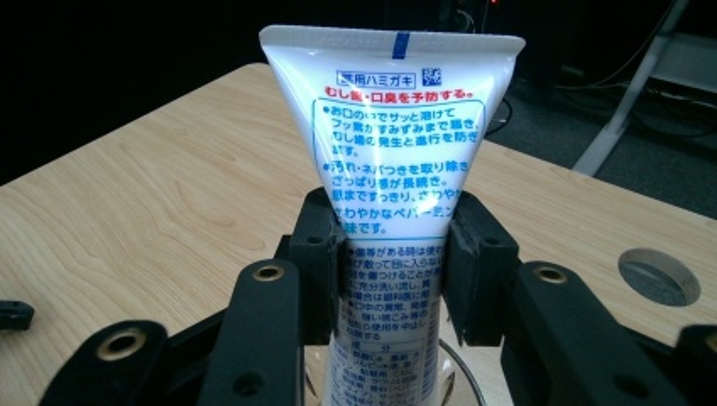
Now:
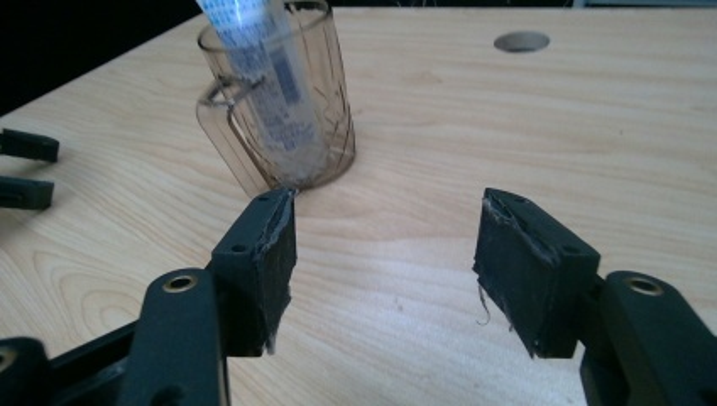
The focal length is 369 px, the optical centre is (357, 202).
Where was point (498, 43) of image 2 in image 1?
[624, 265]
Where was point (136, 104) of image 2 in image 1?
[144, 229]
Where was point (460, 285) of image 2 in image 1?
out of view
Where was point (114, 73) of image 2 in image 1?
[126, 151]
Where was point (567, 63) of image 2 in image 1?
out of view
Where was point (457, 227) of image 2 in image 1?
out of view
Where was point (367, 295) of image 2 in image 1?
out of view
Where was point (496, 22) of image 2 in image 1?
[616, 217]
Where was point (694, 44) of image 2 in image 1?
out of view
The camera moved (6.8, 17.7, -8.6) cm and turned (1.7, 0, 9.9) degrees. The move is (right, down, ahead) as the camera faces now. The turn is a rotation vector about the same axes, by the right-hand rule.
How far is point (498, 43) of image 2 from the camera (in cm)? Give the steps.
Match in image 1: (624, 265)
Lens distortion: small
With the camera's turn undone = (624, 265) rotated by (-1.7, 0, -9.9) degrees = (633, 229)
Shift in y = 229 - 43 = 186 px
Pixels from centre = 229 - 202 = 27 px
Depth = (focal length · move down - pixels from centre · move ahead) / shift = (369 · 17.7 - 27 · (-8.6)) / 186 = (6531.3 - (-232.2)) / 186 = 6763.5 / 186 = 36.4 cm
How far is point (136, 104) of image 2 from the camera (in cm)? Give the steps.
Match in image 1: (144, 229)
Lens distortion: small
With the camera's turn undone = (144, 229) rotated by (-1.7, 0, -9.9) degrees = (152, 276)
Shift in y = 276 - 104 = 172 px
Pixels from centre = 276 - 202 = 74 px
Depth = (focal length · move down - pixels from centre · move ahead) / shift = (369 · 17.7 - 74 · (-8.6)) / 172 = (6531.3 - (-636.4)) / 172 = 7167.7 / 172 = 41.7 cm
